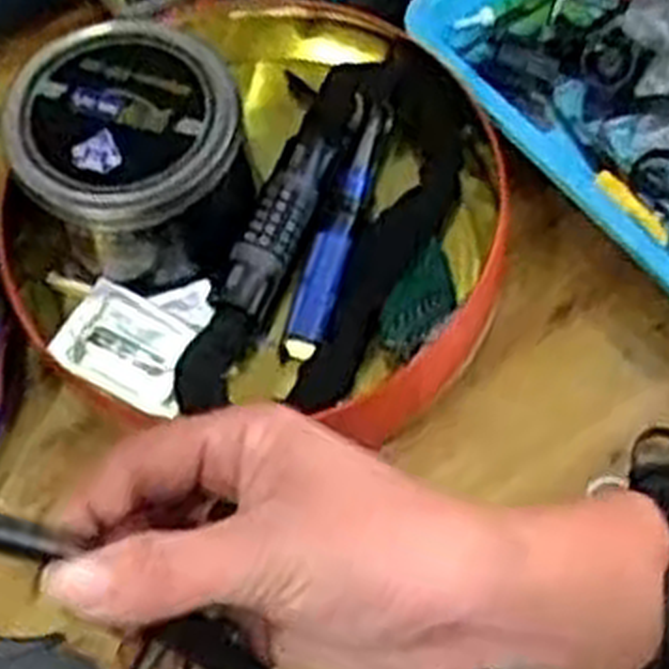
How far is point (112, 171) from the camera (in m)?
0.658
